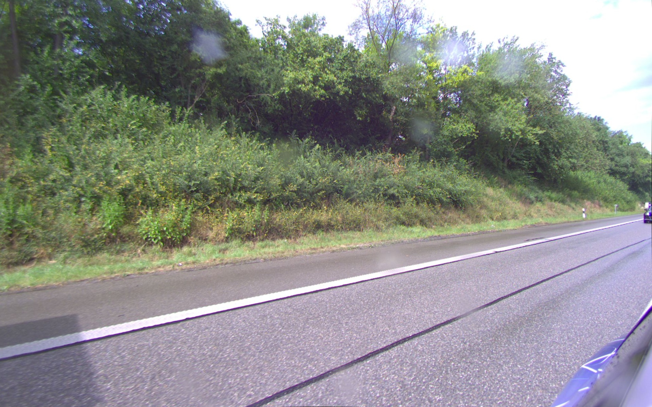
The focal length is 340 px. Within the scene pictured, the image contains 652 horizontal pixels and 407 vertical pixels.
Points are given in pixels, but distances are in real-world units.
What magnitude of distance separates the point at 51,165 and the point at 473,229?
59.6ft

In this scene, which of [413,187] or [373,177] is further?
[413,187]

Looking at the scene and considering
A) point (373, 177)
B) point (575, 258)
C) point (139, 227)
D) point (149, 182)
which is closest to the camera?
point (575, 258)

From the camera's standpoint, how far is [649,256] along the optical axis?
30.5ft

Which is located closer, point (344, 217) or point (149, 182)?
point (149, 182)

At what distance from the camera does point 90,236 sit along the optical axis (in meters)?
8.95

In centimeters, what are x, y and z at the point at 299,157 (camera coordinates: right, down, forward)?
(-95, -176, 1466)

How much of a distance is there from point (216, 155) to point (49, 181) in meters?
5.96

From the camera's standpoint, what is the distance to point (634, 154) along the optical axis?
7555 centimetres

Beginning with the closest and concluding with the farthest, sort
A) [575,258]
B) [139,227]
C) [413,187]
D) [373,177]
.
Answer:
1. [575,258]
2. [139,227]
3. [373,177]
4. [413,187]

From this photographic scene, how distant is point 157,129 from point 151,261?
277 inches

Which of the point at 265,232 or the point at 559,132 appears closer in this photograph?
the point at 265,232

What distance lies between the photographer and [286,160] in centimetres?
1566

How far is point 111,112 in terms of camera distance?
13068 mm

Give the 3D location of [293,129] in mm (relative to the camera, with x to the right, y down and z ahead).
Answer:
(-1679, -4061, 20326)

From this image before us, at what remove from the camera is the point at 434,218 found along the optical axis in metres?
19.5

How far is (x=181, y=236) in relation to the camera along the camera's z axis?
10314 millimetres

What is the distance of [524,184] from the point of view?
35.3 m

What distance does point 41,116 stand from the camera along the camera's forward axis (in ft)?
36.0

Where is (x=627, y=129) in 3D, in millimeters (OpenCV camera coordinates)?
(71517, -15722, 78836)

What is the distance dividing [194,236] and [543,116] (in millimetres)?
48498

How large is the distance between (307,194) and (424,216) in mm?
7637

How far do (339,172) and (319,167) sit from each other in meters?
2.83
